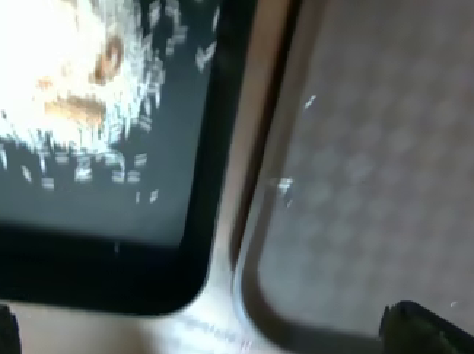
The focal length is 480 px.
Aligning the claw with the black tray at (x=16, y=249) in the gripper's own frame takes 91 millimetres left and 73 millimetres down.
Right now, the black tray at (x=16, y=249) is 169 millimetres from the gripper tips.
